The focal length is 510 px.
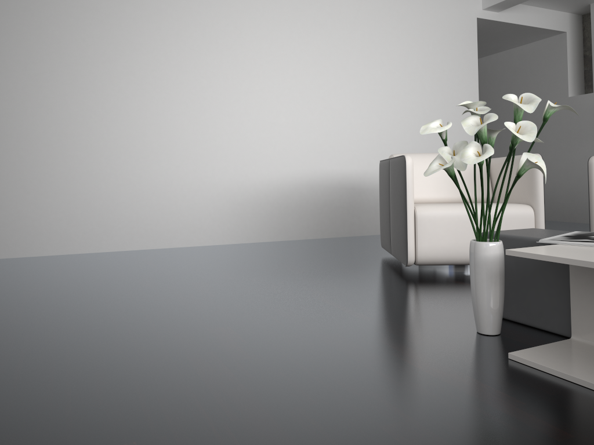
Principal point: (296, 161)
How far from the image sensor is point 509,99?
1588 millimetres

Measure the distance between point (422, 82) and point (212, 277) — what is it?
10.7 feet

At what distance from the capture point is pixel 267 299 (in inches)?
89.0

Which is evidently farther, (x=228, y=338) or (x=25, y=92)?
(x=25, y=92)

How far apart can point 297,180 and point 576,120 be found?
3608mm

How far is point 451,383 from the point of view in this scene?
4.28 feet

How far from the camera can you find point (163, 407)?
1.19m

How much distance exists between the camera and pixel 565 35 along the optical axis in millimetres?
6096

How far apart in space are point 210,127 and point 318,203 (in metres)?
1.19

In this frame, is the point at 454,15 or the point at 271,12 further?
the point at 454,15

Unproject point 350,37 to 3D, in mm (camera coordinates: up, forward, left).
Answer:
(1174, 4834, -502)

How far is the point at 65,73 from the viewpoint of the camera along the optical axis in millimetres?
3796

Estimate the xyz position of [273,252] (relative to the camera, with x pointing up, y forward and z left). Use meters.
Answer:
(-0.67, 3.72, 0.17)

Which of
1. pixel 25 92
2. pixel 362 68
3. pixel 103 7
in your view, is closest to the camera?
pixel 25 92

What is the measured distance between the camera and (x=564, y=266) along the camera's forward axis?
65.9 inches

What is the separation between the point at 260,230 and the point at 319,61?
163 cm

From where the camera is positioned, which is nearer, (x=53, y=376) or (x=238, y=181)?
(x=53, y=376)

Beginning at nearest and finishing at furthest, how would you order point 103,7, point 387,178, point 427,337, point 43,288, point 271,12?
point 427,337, point 43,288, point 387,178, point 103,7, point 271,12

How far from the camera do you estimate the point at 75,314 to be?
203cm

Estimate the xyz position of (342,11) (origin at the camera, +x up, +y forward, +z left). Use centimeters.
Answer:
(141, 481, -43)

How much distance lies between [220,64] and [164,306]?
8.45ft

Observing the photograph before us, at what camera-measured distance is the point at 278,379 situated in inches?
53.0

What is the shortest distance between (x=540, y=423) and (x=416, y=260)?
1.68 metres
